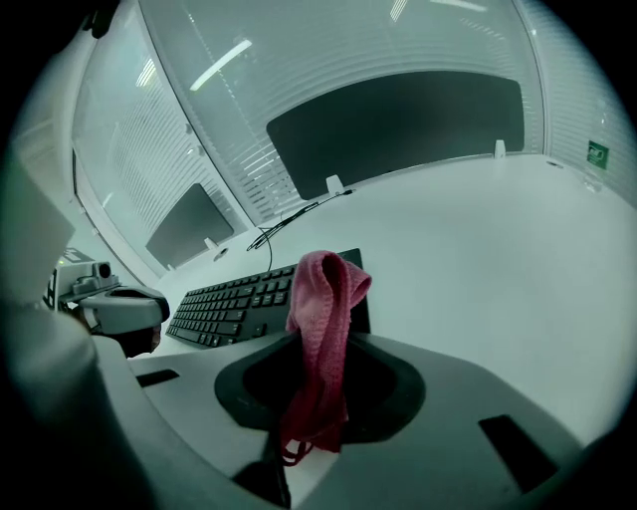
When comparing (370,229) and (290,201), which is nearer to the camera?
(370,229)

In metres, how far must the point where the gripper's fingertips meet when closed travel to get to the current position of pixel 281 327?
0.05

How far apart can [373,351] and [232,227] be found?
0.63 meters

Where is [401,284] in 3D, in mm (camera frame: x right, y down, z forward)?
(79, 28, 137)

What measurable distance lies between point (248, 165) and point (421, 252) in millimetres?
515

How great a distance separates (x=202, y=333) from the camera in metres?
0.18

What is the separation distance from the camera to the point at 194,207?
1.502 feet

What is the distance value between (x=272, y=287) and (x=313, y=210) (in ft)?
0.89

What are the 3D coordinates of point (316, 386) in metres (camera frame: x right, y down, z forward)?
(-0.004, 0.084, 0.078)

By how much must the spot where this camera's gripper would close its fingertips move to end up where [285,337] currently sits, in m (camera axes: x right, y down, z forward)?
(-0.016, -0.002, -0.020)

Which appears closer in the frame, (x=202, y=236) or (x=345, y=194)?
(x=345, y=194)

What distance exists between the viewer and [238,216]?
51.3 centimetres

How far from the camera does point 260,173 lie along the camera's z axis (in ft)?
1.38

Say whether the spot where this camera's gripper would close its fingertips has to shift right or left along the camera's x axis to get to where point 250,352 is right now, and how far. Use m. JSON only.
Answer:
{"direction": "left", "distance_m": 0.029}

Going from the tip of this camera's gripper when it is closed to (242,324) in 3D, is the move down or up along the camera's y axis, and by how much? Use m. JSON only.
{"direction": "down", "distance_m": 0.032}

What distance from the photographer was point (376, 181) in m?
0.38

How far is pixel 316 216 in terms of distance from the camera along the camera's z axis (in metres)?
0.36

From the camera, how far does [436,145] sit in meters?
0.28

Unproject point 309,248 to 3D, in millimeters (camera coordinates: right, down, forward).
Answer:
(-22, -13, 260)

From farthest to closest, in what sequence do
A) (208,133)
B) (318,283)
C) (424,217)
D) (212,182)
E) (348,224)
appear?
(212,182), (208,133), (348,224), (424,217), (318,283)

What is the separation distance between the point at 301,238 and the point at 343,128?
0.940ft

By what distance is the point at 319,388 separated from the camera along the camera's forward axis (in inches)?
3.06

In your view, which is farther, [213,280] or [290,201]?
[290,201]

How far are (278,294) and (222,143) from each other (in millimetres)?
519

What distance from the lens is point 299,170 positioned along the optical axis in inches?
14.73

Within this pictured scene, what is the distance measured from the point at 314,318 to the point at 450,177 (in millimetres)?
390

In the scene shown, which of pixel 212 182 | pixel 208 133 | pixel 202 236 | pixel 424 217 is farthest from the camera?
pixel 202 236
